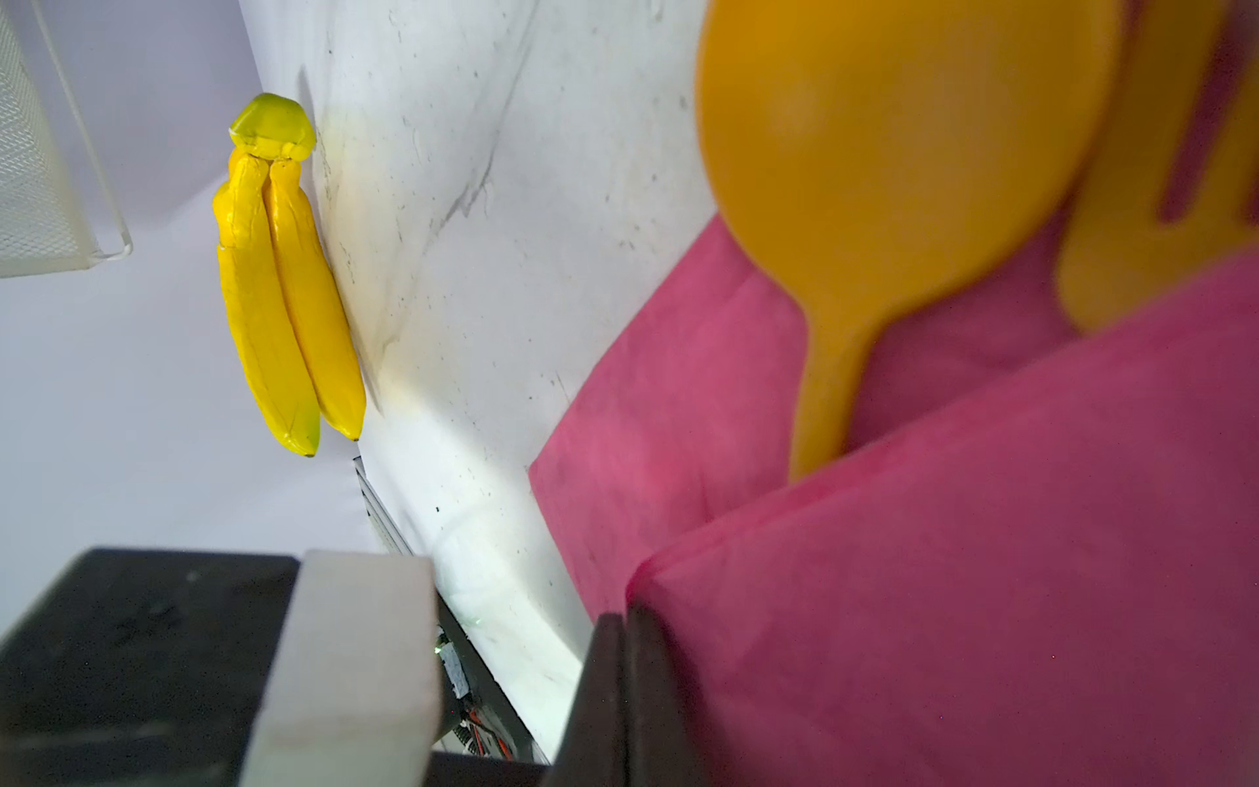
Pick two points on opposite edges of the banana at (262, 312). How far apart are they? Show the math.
Physical size ≈ 19.4 cm
Endpoints: (230, 159), (291, 450)
Size in pixels = √((291 - 230)² + (450 - 159)²) = 297 px
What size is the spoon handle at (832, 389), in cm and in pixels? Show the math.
Physical size ≈ 2.1 cm
Endpoints: (819, 467), (843, 329)
Size in pixels = √((843 - 819)² + (467 - 329)²) = 140 px
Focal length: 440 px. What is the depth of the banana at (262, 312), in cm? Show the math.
Depth = focal length · physical size / size in pixels = 440 · 19.4 / 297 = 28.7 cm
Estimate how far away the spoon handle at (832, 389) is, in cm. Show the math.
Depth = focal length · physical size / size in pixels = 440 · 2.1 / 140 = 6.6 cm
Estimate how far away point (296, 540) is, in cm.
56.0
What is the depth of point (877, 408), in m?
0.063
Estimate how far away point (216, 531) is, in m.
0.501
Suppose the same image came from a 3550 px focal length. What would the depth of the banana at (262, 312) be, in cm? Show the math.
Depth = focal length · physical size / size in pixels = 3550 · 19.4 / 297 = 231.9 cm
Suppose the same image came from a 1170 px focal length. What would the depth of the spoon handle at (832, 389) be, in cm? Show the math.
Depth = focal length · physical size / size in pixels = 1170 · 2.1 / 140 = 17.6 cm
